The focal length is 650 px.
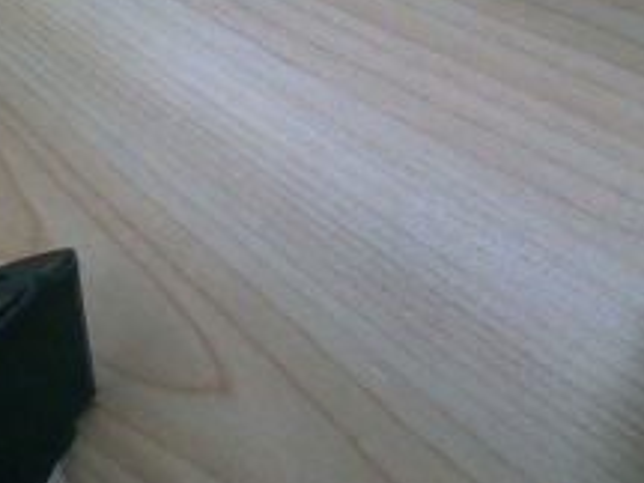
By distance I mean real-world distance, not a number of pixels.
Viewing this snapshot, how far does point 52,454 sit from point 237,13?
0.088 meters

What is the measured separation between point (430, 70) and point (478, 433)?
66mm

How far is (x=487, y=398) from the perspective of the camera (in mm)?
95

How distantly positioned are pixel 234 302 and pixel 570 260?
0.054 meters

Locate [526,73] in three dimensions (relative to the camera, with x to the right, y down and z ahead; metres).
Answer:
(0.038, -0.032, 0.120)

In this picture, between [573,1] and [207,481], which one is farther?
[573,1]

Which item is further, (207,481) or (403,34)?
(403,34)

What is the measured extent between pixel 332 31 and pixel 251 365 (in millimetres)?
67

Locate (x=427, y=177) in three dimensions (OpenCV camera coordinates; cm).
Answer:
(1.8, -1.1, 11.1)

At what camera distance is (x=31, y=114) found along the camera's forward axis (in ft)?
0.388

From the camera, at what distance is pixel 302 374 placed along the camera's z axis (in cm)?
9.7

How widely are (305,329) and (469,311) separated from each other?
0.026 metres

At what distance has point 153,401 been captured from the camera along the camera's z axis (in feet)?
0.315

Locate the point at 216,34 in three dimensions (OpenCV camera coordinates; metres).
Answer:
(-0.020, -0.040, 0.125)

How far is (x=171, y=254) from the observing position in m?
0.106

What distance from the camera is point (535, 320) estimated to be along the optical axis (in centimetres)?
9.9

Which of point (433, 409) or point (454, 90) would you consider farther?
point (454, 90)

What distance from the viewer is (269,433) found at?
0.094 m

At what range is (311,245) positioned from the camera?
0.106 meters

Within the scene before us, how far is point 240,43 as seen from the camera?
124 mm

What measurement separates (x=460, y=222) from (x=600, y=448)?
40 mm
